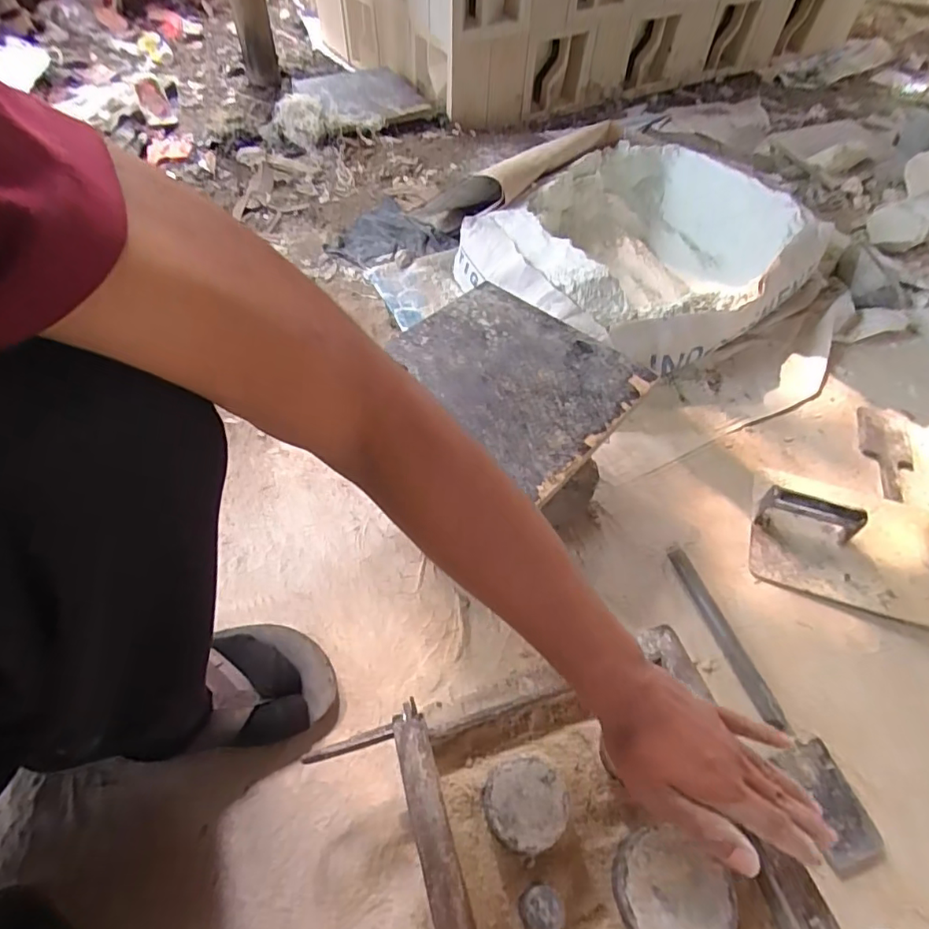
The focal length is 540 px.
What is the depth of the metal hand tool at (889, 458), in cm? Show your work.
Opposite edges: (875, 408), (897, 502)
Actual size parallel to the image plane ≈ 13.3 cm
Size in pixels = sqrt((897 - 875)^2 + (502 - 408)^2) = 97 px
Depth = focal length * actual size / size in pixels = 540 * 13.3 / 97 = 74.0 cm
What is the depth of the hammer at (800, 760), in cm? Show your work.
Opposite edges: (684, 551), (856, 875)
Actual size parallel to the image plane ≈ 36.9 cm
Size in pixels = sqrt((856 - 684)^2 + (875 - 551)^2) = 367 px
Depth = focal length * actual size / size in pixels = 540 * 36.9 / 367 = 54.3 cm
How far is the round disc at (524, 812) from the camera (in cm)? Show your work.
Opposite edges: (526, 756), (526, 856)
Actual size parallel to the image plane ≈ 7.2 cm
Size in pixels = 856 - 756 = 100 px
Depth = focal length * actual size / size in pixels = 540 * 7.2 / 100 = 38.9 cm
